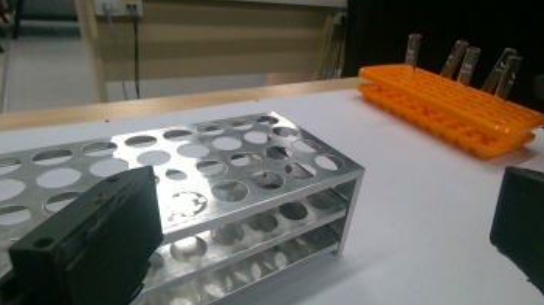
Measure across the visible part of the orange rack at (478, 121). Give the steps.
Real span ~ 23.5 cm
Opposite edges: (370, 83), (528, 142)
Span in the image = sqrt((528 - 370)**2 + (142 - 83)**2) = 169 px
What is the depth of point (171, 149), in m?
0.202
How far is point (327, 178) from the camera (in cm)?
19.4
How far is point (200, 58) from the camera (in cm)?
158.8
